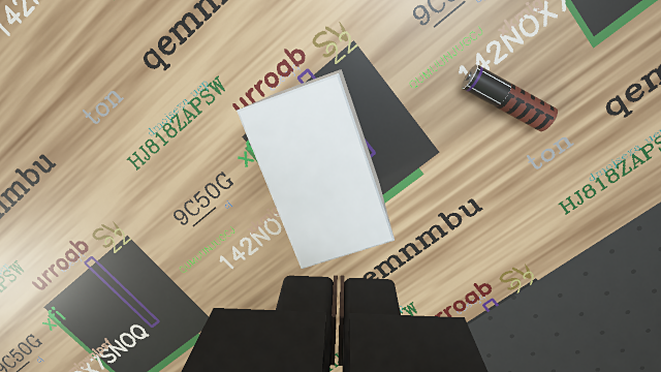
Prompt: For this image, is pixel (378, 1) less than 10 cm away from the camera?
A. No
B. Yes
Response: A

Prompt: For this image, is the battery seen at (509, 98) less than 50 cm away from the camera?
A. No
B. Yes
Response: B

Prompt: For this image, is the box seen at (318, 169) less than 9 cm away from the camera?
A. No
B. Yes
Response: A

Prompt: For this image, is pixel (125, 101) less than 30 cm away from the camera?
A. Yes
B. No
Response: A

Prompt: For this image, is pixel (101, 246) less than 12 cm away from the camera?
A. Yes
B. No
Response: B

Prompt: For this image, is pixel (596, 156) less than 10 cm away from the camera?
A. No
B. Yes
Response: A

